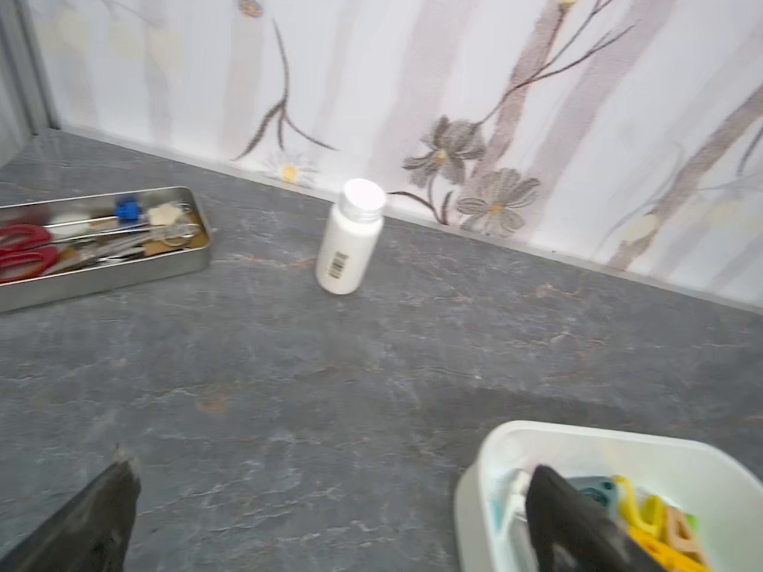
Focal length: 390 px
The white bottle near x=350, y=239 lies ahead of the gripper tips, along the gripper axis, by 0.259 metres.
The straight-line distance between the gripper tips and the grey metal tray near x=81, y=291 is 0.320 metres.
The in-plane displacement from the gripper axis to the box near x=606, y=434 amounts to 0.210 metres right and 0.154 metres down.
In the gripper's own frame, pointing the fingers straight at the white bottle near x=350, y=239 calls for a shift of 0.023 metres right and 0.057 metres down.
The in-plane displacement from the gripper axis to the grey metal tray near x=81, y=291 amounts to 0.208 metres left and 0.088 metres down.
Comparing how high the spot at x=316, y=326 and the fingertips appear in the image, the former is higher.
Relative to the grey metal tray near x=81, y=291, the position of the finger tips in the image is lower.
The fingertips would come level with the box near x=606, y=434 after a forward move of 0.144 metres.
